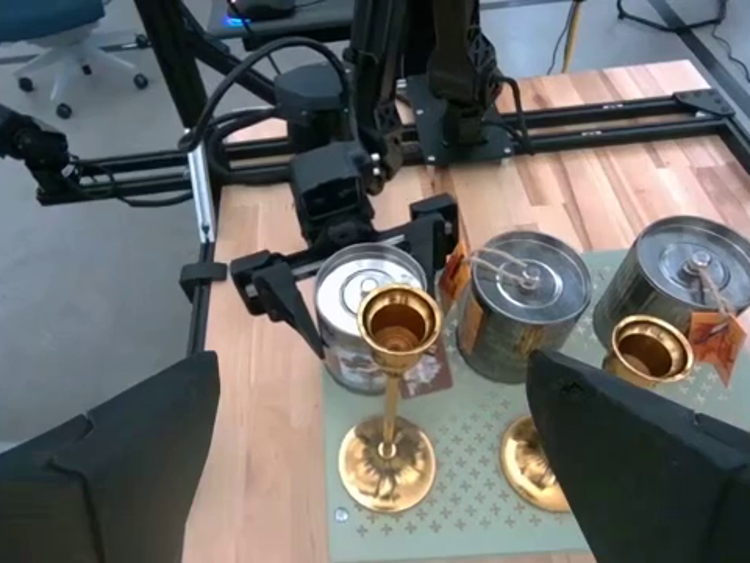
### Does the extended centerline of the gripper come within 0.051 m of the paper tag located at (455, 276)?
no

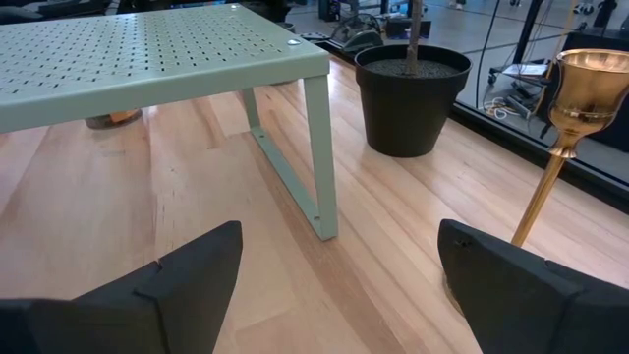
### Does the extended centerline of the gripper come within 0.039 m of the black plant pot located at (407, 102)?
no

